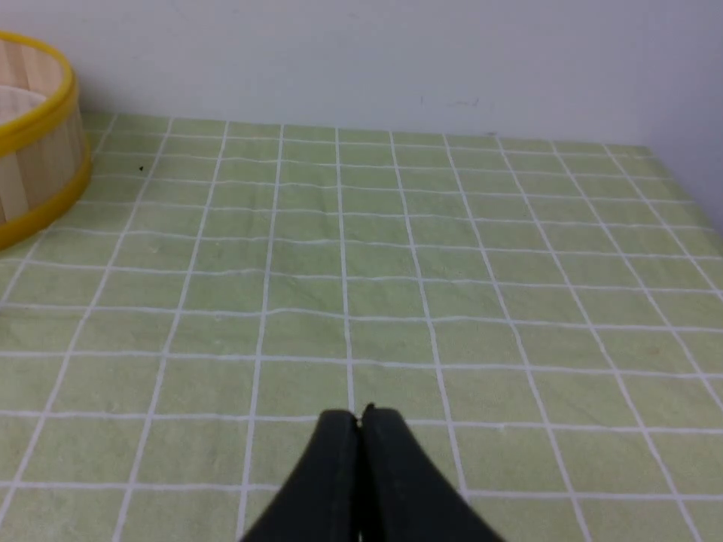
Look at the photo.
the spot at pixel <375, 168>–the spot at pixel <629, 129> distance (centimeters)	23.7
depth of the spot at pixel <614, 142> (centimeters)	62.2
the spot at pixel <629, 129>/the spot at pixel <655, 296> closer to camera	spot at pixel <655, 296>
